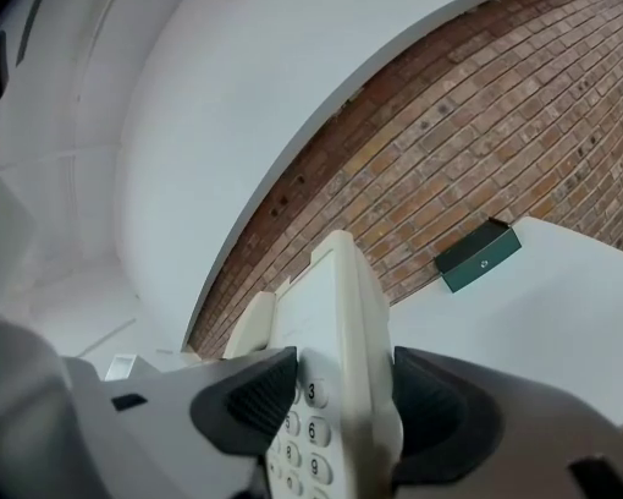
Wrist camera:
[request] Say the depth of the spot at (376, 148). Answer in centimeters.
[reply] 56.4 cm
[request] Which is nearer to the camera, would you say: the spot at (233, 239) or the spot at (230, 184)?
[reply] The spot at (230, 184)
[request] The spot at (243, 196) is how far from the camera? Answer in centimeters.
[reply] 68.8 cm
